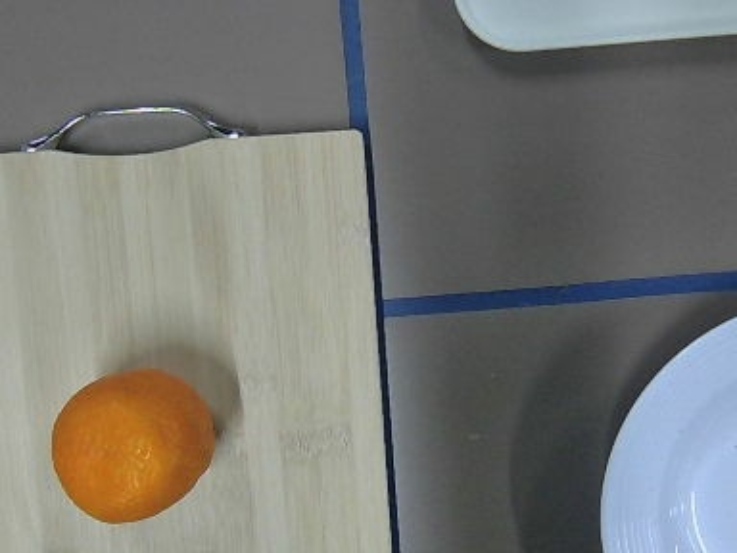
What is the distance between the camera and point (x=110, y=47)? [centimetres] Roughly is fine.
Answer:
47 cm.
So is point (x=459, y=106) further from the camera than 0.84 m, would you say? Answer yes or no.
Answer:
No.
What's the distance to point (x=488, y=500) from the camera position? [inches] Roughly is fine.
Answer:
19 in.
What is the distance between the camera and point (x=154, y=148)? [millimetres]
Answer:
473 mm.
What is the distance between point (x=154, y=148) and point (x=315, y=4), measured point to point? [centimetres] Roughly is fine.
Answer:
11 cm.
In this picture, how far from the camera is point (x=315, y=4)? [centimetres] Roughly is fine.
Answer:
47 cm.
